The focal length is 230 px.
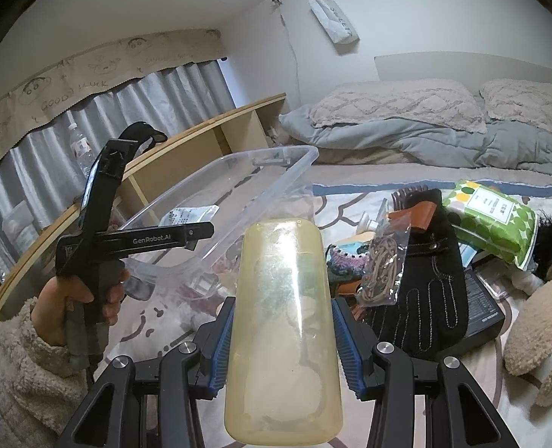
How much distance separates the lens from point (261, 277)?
10.6 cm

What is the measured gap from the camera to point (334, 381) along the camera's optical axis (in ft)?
0.25

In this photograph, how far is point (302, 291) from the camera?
9.8 centimetres

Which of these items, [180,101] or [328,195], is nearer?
[328,195]

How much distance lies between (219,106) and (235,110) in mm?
390

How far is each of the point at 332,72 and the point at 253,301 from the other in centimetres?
130.7

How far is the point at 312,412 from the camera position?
0.215 feet

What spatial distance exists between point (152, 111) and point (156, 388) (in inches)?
46.20

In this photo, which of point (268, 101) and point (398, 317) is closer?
point (398, 317)

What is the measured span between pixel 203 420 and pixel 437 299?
1.089 feet

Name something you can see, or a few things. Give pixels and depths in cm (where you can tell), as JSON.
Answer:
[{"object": "green tissue pack", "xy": [493, 218]}, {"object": "black box", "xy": [481, 313], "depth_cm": 17.6}, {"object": "bin", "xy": [284, 154], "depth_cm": 48.9}, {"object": "brown wallet", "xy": [421, 214], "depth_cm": 28.9}, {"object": "black glove", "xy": [428, 286], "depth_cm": 21.9}, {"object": "yellowish translucent phone case", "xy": [284, 324], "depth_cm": 9.0}]

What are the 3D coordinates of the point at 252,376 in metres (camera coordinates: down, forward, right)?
(0.060, 0.079, -0.010)

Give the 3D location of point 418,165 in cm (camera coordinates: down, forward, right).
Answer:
(-20.5, 65.9, 46.8)

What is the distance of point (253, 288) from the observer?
10.3 centimetres

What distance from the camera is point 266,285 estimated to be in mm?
102

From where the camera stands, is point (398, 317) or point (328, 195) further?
point (328, 195)

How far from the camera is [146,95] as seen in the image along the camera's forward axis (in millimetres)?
867

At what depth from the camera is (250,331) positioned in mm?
90
